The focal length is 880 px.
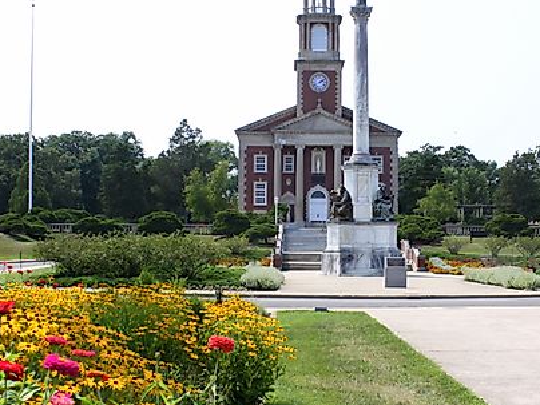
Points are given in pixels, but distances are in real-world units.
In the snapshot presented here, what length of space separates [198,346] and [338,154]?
66630 mm

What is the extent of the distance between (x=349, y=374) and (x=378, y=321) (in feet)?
22.2

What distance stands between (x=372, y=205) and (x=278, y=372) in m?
29.7

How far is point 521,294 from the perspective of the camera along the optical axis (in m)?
24.9

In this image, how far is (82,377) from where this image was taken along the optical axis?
182 inches

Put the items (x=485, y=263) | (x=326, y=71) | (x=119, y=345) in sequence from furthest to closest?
(x=326, y=71)
(x=485, y=263)
(x=119, y=345)

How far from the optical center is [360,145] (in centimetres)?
3864

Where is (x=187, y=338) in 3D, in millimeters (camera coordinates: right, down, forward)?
(-710, 1187, 7752)

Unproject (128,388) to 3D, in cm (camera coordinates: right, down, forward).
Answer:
(-85, 113, 543)

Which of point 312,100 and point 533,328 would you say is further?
point 312,100

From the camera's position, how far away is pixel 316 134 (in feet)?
241

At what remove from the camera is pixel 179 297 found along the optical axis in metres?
9.16

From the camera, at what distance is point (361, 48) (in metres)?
39.7

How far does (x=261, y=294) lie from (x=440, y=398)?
53.0ft

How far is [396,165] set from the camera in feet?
244

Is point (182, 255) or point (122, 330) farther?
point (182, 255)

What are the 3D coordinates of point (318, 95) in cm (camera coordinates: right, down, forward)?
(423, -920, 7595)

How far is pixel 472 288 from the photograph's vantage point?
2776 cm

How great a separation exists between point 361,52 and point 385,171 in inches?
1387

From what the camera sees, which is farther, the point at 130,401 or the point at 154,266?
the point at 154,266

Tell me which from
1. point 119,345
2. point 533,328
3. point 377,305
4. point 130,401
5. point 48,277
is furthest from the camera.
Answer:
point 48,277

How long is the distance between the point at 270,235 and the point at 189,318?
158 feet

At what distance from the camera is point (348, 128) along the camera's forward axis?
72.7 meters
